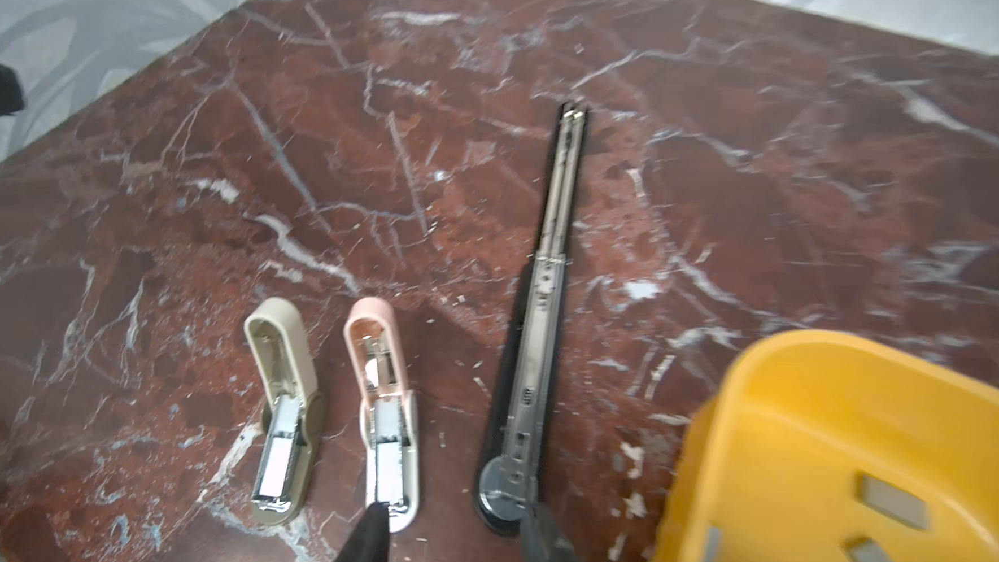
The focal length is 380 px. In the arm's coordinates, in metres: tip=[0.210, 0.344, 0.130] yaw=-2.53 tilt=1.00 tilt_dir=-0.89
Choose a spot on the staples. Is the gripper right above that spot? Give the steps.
Staples: at (892, 502)
Going straight down, the gripper lands at: (473, 529)
Gap right in the image ≈ 0.202 m
Gap up in the image ≈ 0.007 m
Image right, in the arm's axes = (cos(yaw), sin(yaw)) = (cos(-2.53), sin(-2.53)) = (-0.819, -0.574)
Image up, in the arm's axes = (-sin(yaw), cos(yaw)) = (0.574, -0.819)
Move = gap right × image right + gap up × image up = 0.202 × (-0.819, -0.574) + 0.007 × (0.574, -0.819) = (-0.161, -0.122) m
New position = tip + move = (0.210, 0.344) + (-0.161, -0.122) = (0.049, 0.222) m
Length of the move = √((-0.161)² + (-0.122)²) = 0.202 m
Lined up (within 0.02 m)? 0.202 ≥ 0.02, so no
